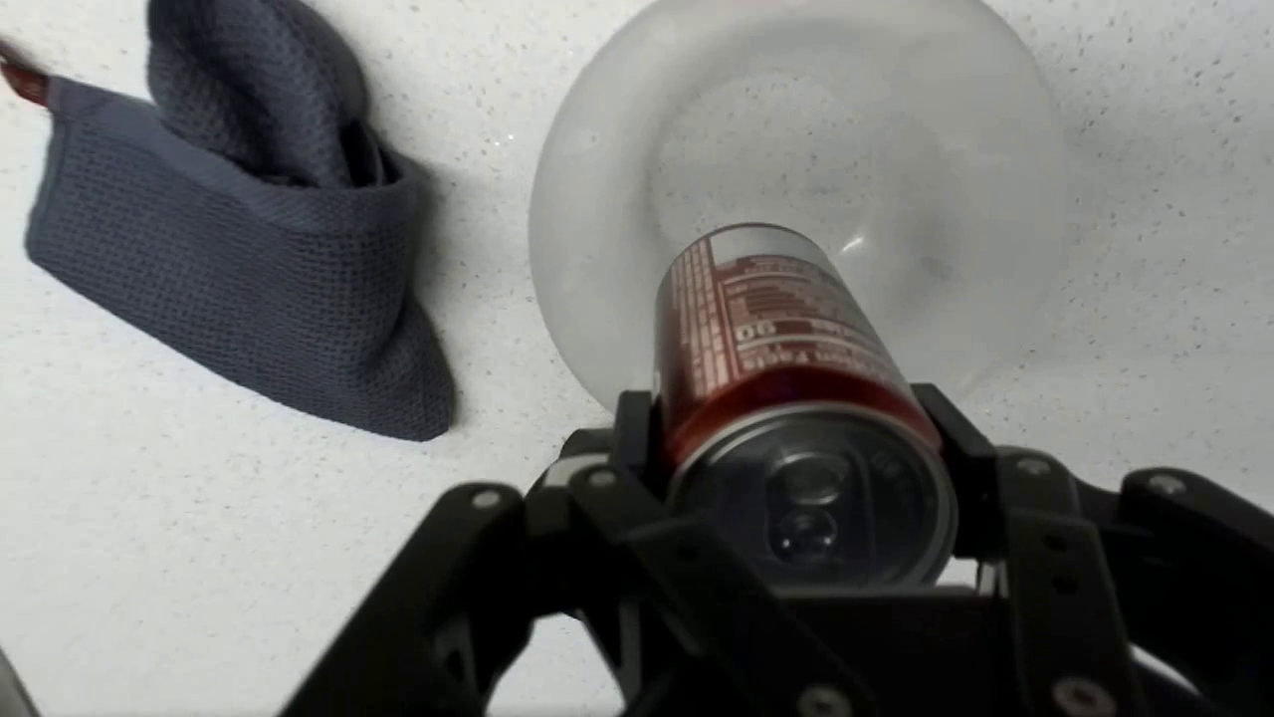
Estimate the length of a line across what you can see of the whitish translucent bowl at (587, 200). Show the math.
True size ≈ 20.4 cm
Edge pixels: (529, 209), (1074, 191)
Size in the image = √((1074 − 529)² + (209 − 191)²) = 545 px
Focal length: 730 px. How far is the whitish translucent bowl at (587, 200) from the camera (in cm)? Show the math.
Distance from the camera = focal length × true size / size in the image = 730 × 20.4 / 545 = 27.3 cm
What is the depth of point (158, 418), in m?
0.412
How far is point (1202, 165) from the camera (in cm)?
33.8
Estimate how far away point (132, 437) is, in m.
0.419
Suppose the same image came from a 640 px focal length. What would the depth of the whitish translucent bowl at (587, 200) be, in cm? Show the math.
Distance from the camera = focal length × true size / size in the image = 640 × 20.4 / 545 = 24.0 cm
